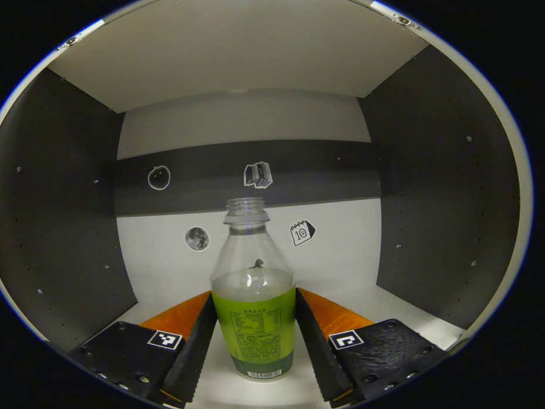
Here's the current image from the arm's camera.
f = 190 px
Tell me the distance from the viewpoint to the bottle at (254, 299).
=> The photo places the bottle at (254, 299) at a depth of 3.9 inches.
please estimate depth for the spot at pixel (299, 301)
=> The photo places the spot at pixel (299, 301) at a depth of 4.9 inches.
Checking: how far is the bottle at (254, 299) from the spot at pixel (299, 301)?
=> The 3D distance between the bottle at (254, 299) and the spot at pixel (299, 301) comes to 1.7 inches.
